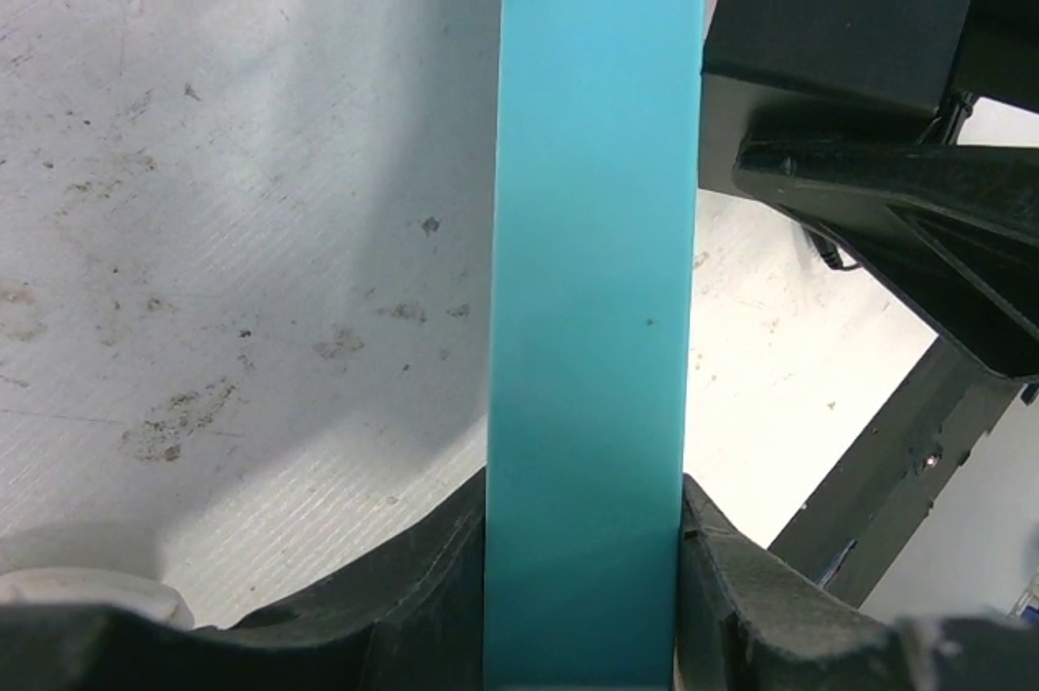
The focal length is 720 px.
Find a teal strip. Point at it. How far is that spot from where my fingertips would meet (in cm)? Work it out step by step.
Where the fingertips would meet: at (589, 484), depth ≈ 14.9 cm
Teal strip: at (600, 56), depth ≈ 10.7 cm
Forward = object depth - fingertip depth = 10.7 - 14.9 = -4.2 cm
Right of the fingertips ≈ 0.3 cm
Down from the fingertips ≈ -6.9 cm
Total distance = √(forward² + right² + down²) = √((-4.2)² + 0.3² + (-6.9)²) = 8.1 cm
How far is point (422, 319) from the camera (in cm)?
16.7
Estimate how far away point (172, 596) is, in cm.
13.8
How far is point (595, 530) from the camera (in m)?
0.112
